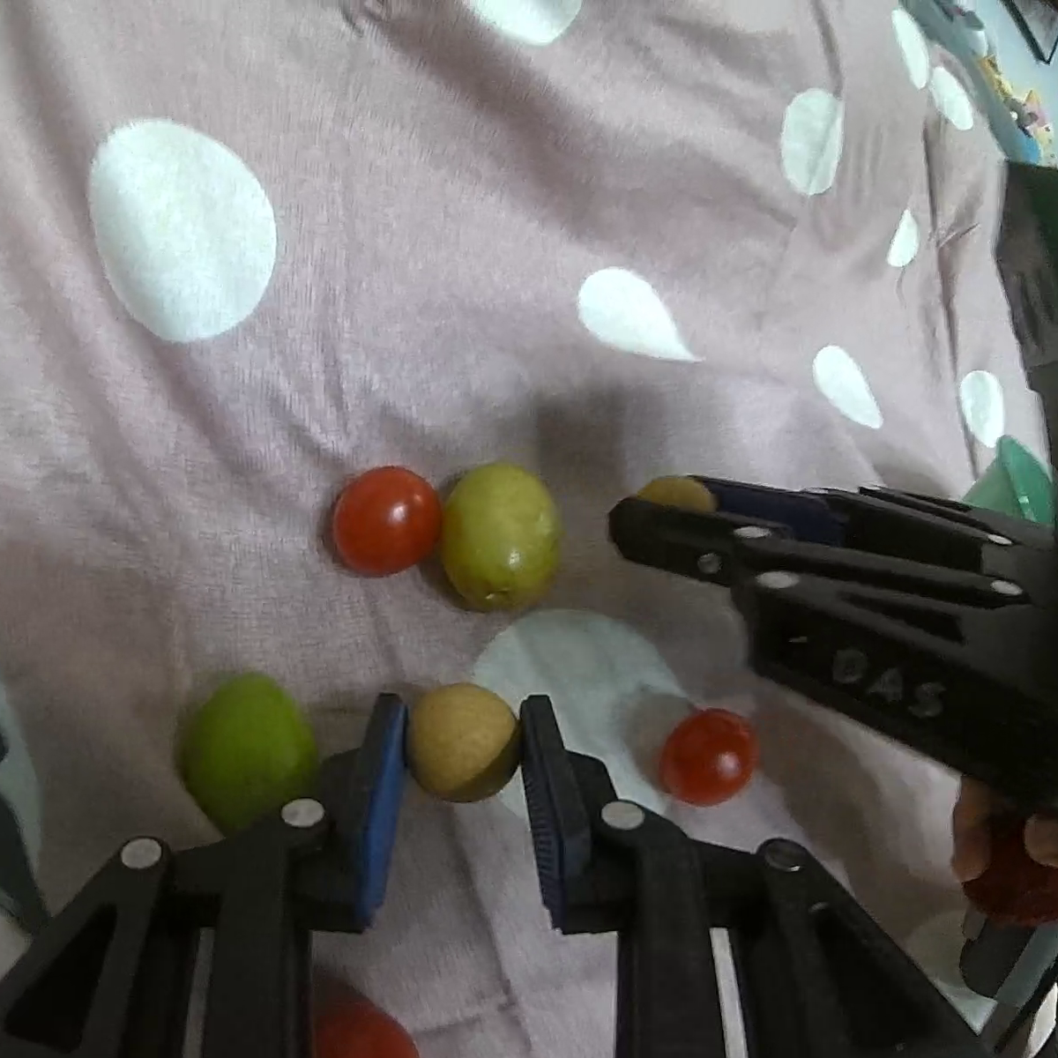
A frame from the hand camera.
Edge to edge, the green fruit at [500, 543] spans 3.3 cm.
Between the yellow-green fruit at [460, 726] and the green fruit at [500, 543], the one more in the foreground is the yellow-green fruit.
